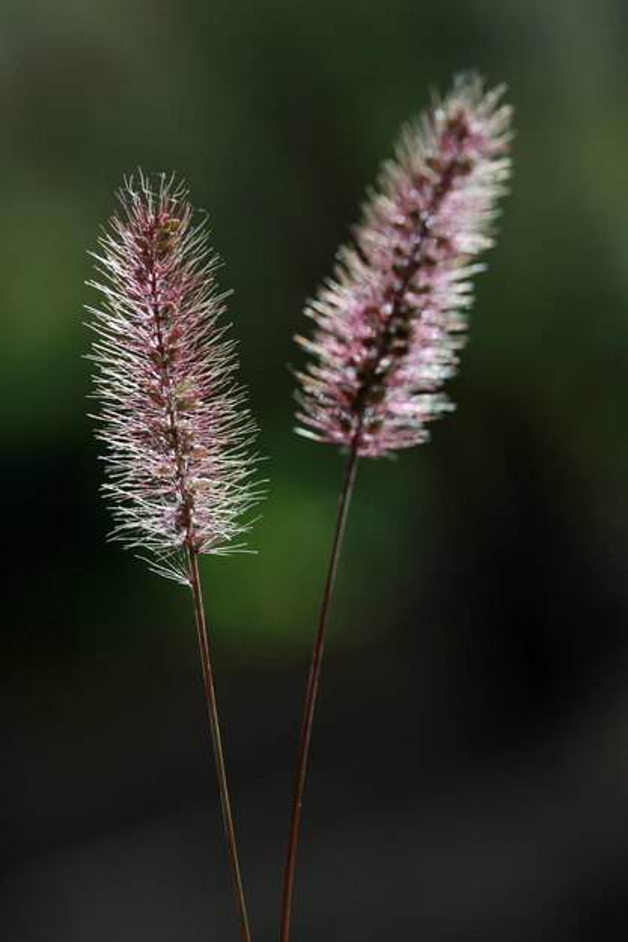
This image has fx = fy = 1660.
From where the picture was taken, the purple florets at [169, 385] is about 8 inches away.
The maximum extent of the purple florets at [169, 385] is roughly 2 inches.
